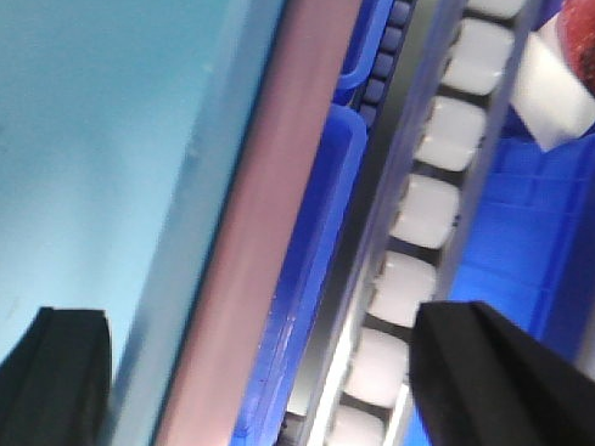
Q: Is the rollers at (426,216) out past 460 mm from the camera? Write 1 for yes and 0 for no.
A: 0
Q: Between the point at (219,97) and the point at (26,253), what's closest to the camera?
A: The point at (219,97).
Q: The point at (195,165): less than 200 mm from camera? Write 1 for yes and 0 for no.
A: 1
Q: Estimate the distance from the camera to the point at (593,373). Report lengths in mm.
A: Around 211 mm.
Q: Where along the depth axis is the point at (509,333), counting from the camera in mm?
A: 102 mm from the camera.
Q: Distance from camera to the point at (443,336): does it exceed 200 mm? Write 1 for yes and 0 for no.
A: 0
